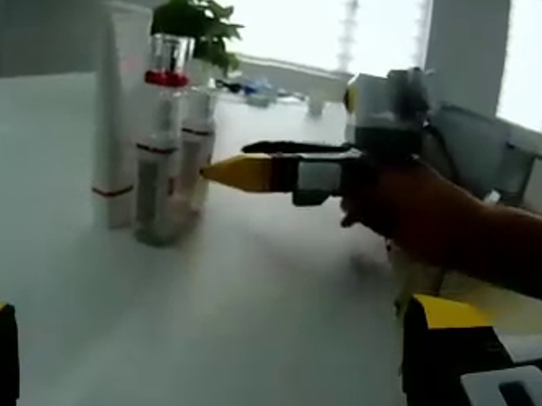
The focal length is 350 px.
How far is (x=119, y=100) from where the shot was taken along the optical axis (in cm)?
22.7

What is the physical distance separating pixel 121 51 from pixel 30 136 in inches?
12.48

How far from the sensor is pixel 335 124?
1.028 meters

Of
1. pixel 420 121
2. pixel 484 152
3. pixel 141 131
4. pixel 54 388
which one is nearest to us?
pixel 54 388

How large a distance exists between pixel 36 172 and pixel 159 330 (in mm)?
260

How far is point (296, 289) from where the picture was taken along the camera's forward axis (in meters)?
0.254

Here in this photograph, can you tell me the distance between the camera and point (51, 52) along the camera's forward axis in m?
2.268

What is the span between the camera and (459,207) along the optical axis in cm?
23.8

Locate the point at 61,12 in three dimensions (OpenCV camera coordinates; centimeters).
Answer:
(-169.0, -154.7, 213.7)

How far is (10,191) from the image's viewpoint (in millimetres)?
267

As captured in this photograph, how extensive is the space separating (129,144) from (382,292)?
235mm

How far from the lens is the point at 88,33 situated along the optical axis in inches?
86.35

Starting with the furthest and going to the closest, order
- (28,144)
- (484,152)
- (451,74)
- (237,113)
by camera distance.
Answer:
(451,74) > (484,152) > (237,113) > (28,144)

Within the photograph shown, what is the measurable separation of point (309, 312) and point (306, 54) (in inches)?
89.23

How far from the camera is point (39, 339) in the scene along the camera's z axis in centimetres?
14.6

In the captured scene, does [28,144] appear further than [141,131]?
Yes

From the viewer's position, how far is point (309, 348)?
20.0 centimetres

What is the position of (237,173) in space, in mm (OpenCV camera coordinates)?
(-28, -24, 288)

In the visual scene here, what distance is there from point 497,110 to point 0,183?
2637mm

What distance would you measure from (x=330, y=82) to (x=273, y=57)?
0.433 m

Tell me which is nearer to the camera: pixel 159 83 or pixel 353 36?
pixel 159 83

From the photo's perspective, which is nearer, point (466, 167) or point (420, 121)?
point (420, 121)

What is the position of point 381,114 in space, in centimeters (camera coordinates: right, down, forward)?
(8.9, -6.6, 25.8)
